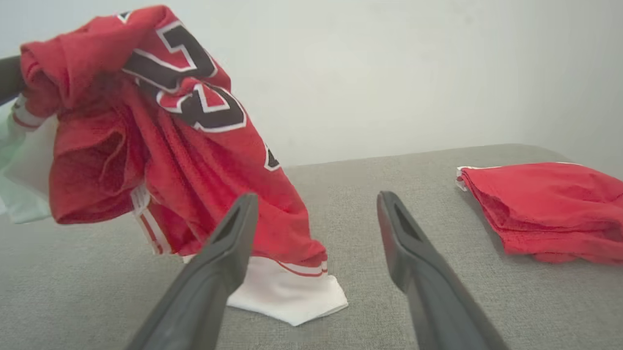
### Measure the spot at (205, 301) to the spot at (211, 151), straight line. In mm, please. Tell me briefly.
roughly 140 millimetres

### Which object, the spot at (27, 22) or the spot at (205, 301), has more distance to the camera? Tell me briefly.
The spot at (27, 22) is further.

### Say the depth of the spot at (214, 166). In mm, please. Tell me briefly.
Close to 197 millimetres.

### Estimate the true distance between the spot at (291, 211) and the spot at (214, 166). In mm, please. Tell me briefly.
Looks like 63 millimetres.

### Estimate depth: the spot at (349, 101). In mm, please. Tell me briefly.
Estimated at 650 millimetres.

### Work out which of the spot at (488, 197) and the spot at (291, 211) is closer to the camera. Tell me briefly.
Pretty sure it's the spot at (291, 211).

